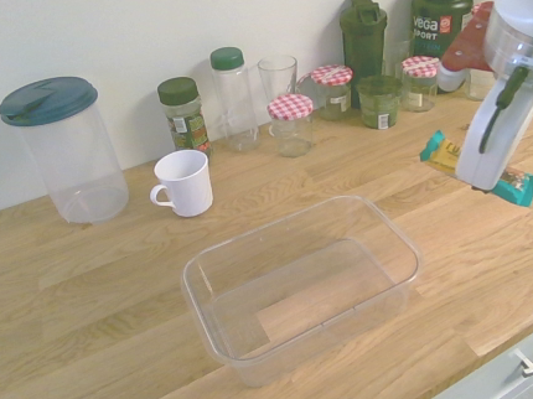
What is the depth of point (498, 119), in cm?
37.0
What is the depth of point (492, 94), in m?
0.387
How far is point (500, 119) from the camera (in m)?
0.372
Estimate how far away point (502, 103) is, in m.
0.357
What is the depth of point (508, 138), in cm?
36.9
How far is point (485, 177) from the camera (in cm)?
40.0
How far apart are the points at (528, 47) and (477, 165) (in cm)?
9.7
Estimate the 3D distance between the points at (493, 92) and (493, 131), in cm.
3.7
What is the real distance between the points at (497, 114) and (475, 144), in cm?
3.4
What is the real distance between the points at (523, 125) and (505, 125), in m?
0.052
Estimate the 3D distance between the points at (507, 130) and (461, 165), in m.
0.052
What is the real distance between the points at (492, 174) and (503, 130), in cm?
4.1
